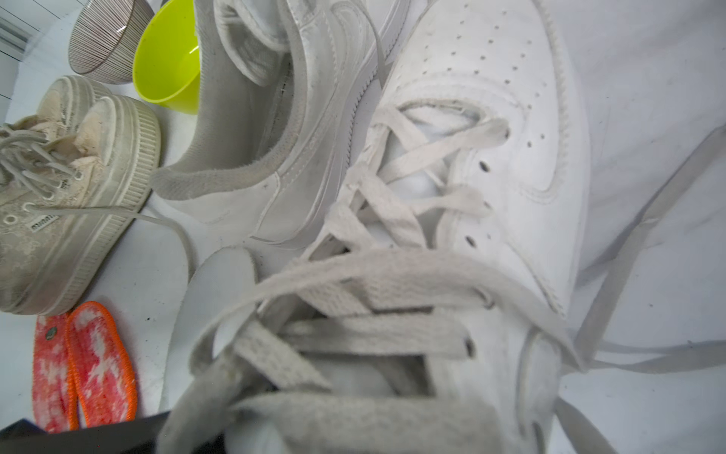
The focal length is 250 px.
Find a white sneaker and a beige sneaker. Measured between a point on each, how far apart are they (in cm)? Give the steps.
White sneaker: at (258, 172), depth ≈ 12.9 cm
Beige sneaker: at (66, 172), depth ≈ 25.8 cm
Offset in the image plane ≈ 24.5 cm
Depth offset = 25.8 - 12.9 = 12.9 cm
Distance = sqrt(offset in the image plane^2 + depth offset^2) = sqrt(24.5^2 + 12.9^2) = 27.7 cm
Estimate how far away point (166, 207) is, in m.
0.284
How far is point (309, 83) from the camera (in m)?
0.132
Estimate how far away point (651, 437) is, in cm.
13.0
